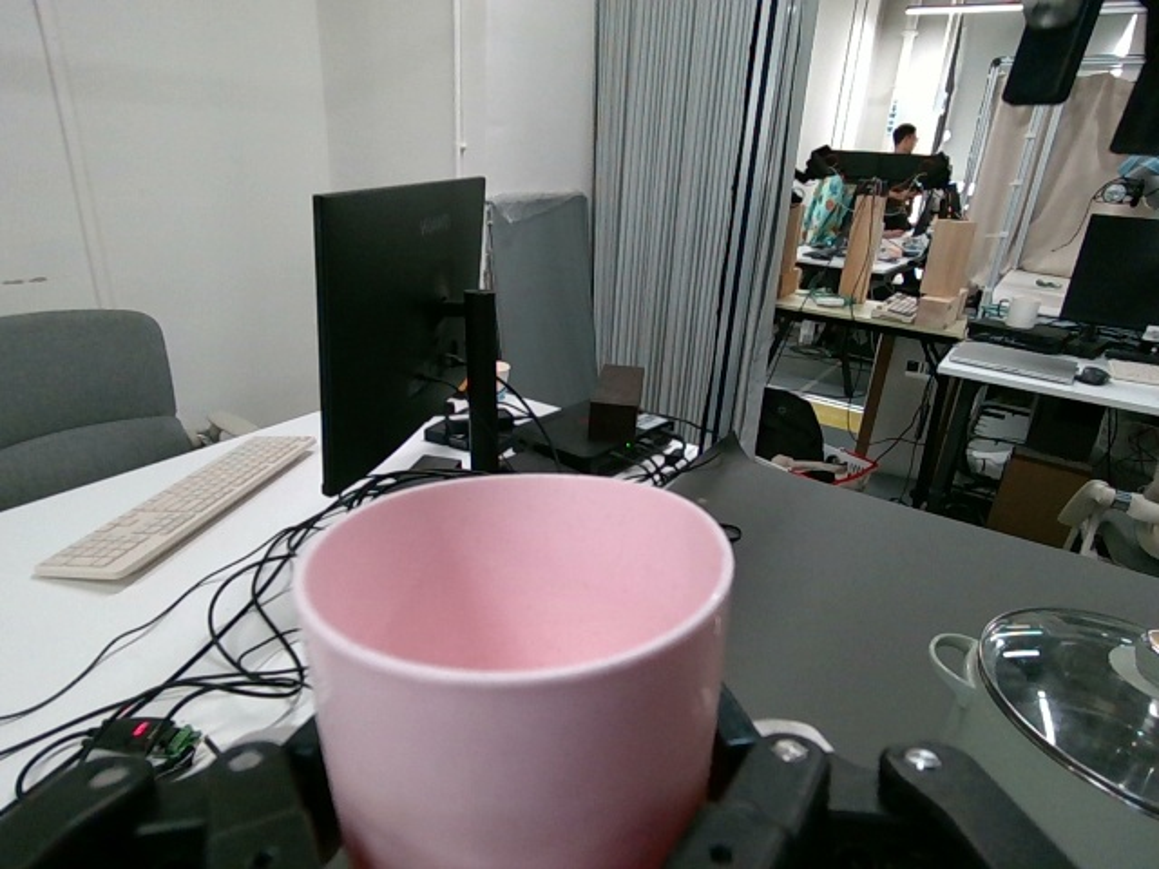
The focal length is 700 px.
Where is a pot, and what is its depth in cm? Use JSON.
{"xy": [1056, 688], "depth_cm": 53.7}
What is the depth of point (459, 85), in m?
2.092
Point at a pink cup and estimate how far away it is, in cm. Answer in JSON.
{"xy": [517, 632], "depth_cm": 15.2}
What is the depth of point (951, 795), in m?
0.097
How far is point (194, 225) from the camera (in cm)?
216.8
